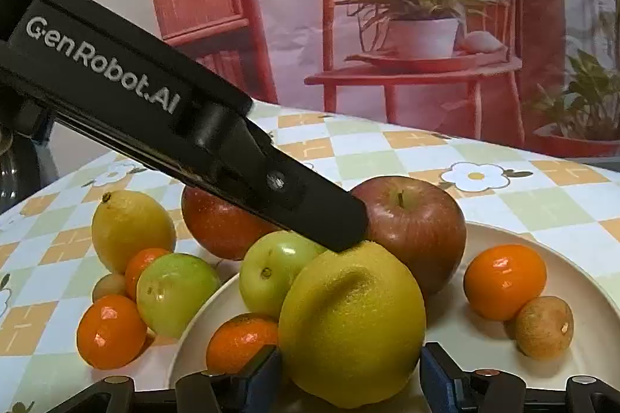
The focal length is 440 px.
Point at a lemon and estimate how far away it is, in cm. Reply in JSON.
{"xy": [353, 317], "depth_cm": 12.6}
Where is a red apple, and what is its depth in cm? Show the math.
Pixel: (415, 218)
Edge pixels: (371, 178), (457, 266)
Apparent size = √((457 - 371)² + (266 - 178)²) = 123 px
True size ≈ 5.9 cm
Distance from the camera = focal length × true size / apparent size = 440 × 5.9 / 123 = 21.1 cm
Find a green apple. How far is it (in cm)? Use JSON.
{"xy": [277, 255], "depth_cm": 19.8}
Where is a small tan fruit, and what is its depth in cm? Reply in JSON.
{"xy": [546, 320], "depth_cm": 17.0}
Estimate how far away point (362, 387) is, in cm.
13.1
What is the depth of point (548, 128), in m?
0.931
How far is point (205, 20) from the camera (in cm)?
74.3
